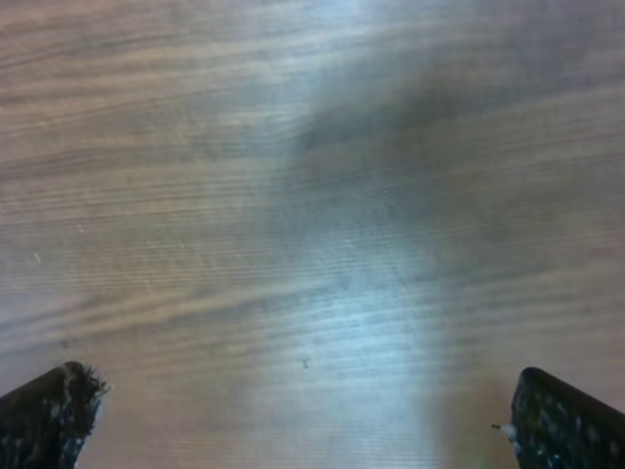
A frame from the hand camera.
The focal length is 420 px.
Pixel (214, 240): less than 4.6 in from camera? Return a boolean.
False

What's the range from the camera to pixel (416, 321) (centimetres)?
It's roughly 23.7 cm from the lens.

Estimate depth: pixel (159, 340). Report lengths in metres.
That's 0.276 m.

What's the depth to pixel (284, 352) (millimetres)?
The camera is 263 mm from pixel (284, 352).

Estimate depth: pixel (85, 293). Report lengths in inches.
10.7 in from the camera.

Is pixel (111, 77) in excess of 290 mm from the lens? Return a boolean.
False

